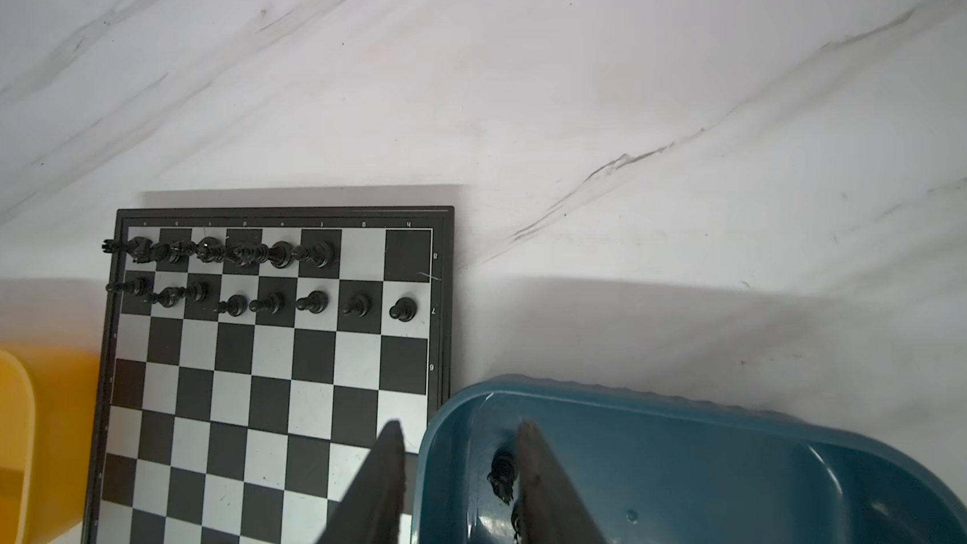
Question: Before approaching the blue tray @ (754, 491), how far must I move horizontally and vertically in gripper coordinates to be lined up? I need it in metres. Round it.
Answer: right by 0.18 metres; down by 0.15 metres

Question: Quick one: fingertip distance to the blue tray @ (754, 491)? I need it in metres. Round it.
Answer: 0.24 metres

